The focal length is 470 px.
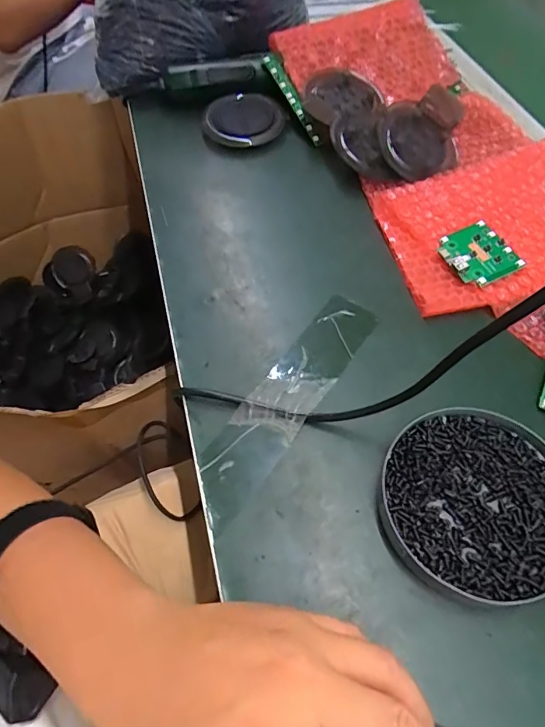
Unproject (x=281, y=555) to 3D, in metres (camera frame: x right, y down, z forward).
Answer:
(0.005, 0.115, 0.279)

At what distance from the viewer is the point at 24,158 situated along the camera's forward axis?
0.803 m

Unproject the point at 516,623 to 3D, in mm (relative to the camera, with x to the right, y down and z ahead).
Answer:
(134, 143, 256)

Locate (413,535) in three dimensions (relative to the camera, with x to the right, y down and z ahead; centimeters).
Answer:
(8.1, 9.9, 26.6)

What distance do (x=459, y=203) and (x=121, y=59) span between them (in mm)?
437

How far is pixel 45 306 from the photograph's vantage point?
965 millimetres

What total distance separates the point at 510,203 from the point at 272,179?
8.80 inches

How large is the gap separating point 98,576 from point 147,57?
0.565m

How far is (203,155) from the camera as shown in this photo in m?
0.500

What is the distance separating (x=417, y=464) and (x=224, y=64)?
492 mm

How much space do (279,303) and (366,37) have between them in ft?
1.208

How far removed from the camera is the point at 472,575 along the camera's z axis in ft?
0.831

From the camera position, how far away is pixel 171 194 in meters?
0.470

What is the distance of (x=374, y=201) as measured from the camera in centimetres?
43.7

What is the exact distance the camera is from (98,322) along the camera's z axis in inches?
38.51

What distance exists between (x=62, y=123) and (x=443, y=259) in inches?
26.88

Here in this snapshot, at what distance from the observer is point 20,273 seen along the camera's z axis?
38.13 inches

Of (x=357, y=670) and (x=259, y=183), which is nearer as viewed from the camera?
(x=357, y=670)

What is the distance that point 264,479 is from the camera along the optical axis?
303mm

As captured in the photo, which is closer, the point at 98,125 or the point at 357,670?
the point at 357,670

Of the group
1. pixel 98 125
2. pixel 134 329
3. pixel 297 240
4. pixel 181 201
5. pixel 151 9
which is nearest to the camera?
pixel 297 240

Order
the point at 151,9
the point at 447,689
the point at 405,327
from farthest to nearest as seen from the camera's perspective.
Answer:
the point at 151,9 → the point at 405,327 → the point at 447,689

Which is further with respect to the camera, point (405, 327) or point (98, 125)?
point (98, 125)
